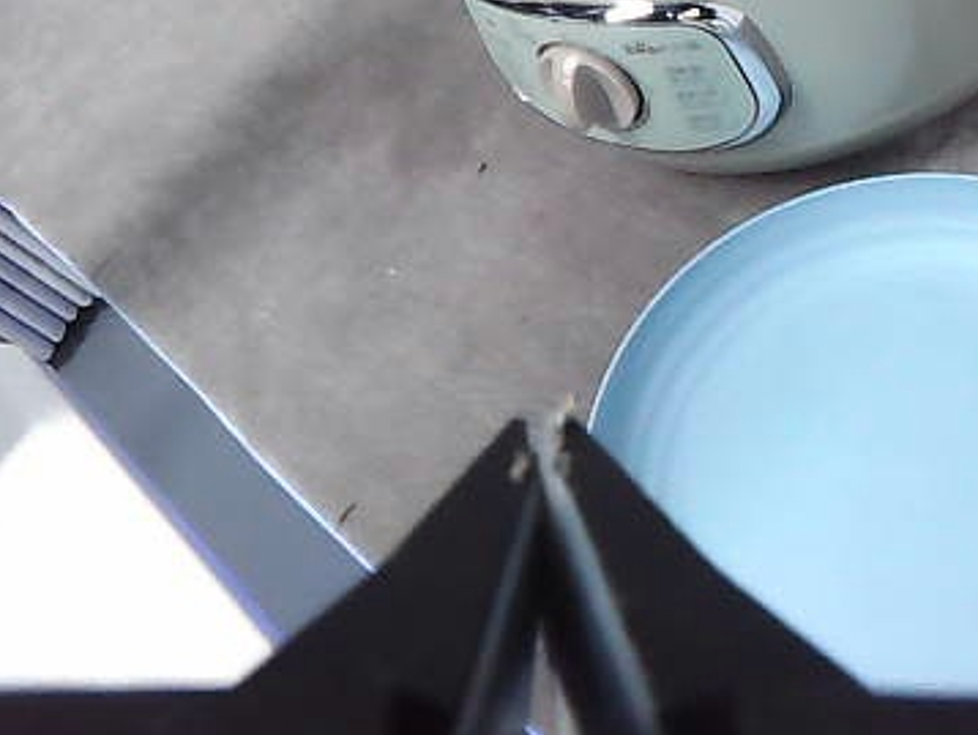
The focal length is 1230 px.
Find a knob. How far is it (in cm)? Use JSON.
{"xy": [585, 86], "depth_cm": 41.2}
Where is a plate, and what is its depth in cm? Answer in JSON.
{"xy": [938, 408], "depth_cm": 39.1}
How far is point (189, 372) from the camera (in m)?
0.548
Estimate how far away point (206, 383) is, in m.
0.542
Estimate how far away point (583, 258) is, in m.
0.491
